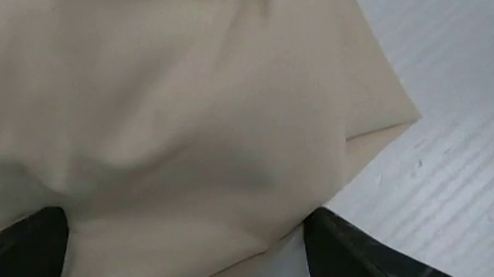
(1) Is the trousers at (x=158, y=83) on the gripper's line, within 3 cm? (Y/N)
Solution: N
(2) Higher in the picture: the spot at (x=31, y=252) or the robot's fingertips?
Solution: the robot's fingertips
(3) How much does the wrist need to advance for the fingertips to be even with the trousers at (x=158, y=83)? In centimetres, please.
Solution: approximately 1.6 cm
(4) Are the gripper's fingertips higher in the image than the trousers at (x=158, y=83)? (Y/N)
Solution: N
